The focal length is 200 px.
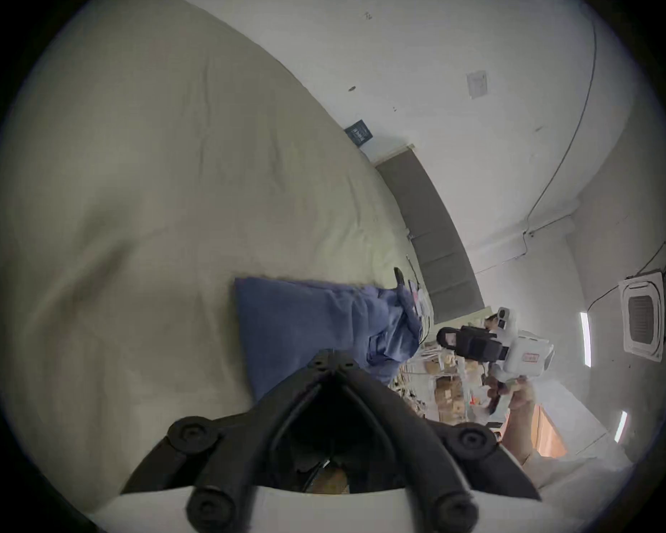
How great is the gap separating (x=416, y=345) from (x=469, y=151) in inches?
72.50

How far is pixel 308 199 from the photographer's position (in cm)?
31.6

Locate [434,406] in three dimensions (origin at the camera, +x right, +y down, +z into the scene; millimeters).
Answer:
(1676, 2325, 2595)

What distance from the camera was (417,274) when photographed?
37.43 inches

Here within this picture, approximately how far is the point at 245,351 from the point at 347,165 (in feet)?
2.13

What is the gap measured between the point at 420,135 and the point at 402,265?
1071 millimetres

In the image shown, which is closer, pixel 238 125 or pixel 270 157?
pixel 238 125

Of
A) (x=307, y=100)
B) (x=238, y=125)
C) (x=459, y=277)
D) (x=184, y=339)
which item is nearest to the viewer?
(x=184, y=339)

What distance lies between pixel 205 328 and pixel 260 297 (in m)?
0.05

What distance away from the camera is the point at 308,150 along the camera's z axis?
0.39 m

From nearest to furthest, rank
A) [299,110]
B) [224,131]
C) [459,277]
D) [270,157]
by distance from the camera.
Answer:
[224,131] < [270,157] < [299,110] < [459,277]

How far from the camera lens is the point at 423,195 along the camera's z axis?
3.616 ft

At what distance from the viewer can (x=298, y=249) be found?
0.813 feet

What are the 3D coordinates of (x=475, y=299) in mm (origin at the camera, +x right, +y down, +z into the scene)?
(726, 169, 866)

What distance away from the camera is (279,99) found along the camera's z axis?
0.36 m

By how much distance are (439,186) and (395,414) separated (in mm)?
2264

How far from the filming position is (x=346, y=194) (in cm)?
49.6

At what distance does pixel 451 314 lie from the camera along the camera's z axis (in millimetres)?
909

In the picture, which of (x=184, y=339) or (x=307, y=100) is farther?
(x=307, y=100)

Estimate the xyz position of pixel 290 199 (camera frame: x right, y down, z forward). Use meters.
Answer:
(-0.059, -0.092, 0.268)

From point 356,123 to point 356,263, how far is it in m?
1.09

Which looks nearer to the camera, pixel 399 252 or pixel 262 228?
pixel 262 228

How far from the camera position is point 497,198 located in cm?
221.3
